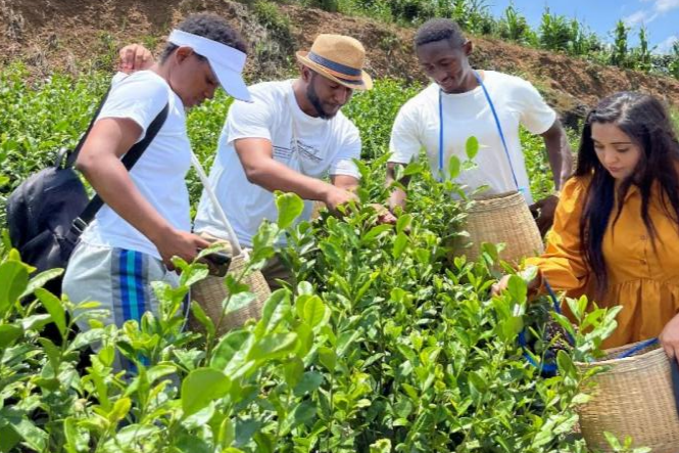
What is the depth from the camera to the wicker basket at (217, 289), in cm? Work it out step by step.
Edges: (205, 315), (261, 272)
Physical size across the view ≈ 21.9 cm
Size in the image = √((261 - 205)² + (315 - 272)²) = 71 px
Focal length ≈ 740 px
Depth = focal length × physical size / size in the image = 740 × 21.9 / 71 = 228.3 cm
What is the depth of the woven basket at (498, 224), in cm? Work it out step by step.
Edges: (462, 243), (543, 243)
Physical size across the view ≈ 28.8 cm
Size in the image = 543 - 462 = 81 px
Depth = focal length × physical size / size in the image = 740 × 28.8 / 81 = 263.1 cm
